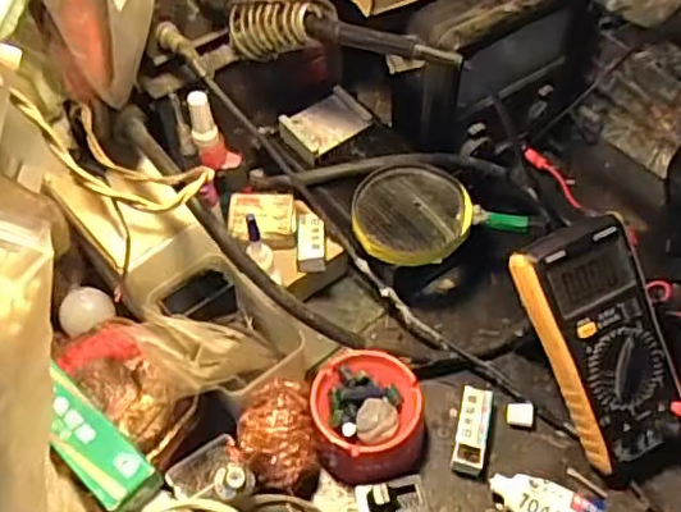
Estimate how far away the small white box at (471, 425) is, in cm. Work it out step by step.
Edge pixels: (479, 388), (465, 474)
Actual span: about 6.5 cm
Span in pixels = sqrt((479 - 465)^2 + (474 - 388)^2) = 87 px
Focal length: about 720 px
Depth = focal length * actual span / span in pixels = 720 * 6.5 / 87 = 53.8 cm
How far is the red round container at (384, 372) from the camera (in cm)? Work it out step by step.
Edge pixels: (367, 349), (367, 483)
Actual span: about 9.8 cm
Span in pixels = 483 - 349 = 134 px
Depth = focal length * actual span / span in pixels = 720 * 9.8 / 134 = 52.7 cm
